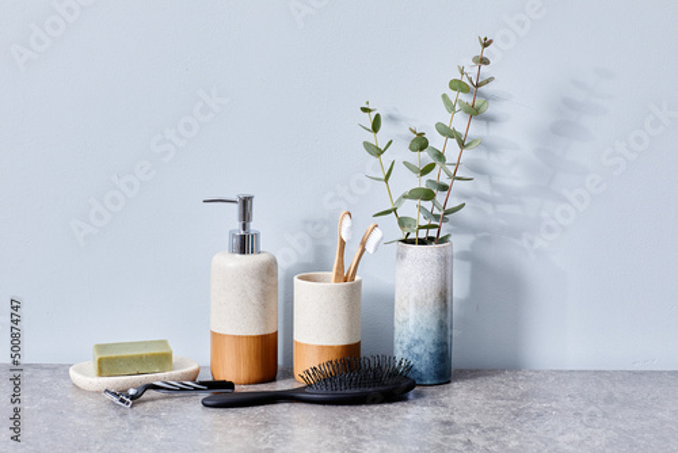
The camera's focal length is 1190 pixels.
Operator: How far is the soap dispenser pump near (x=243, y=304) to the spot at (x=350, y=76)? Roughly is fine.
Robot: 1 ft
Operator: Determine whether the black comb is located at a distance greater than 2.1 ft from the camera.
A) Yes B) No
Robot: A
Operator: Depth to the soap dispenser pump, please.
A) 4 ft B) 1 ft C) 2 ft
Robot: A
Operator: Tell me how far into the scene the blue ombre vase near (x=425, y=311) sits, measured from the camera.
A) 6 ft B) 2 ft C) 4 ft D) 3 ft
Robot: C
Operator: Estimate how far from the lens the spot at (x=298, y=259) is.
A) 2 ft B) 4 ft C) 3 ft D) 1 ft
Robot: B
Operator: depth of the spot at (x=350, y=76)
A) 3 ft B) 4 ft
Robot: B
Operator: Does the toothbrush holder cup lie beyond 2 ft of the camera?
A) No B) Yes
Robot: B
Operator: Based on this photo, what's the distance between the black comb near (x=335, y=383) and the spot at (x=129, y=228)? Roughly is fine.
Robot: 1 ft
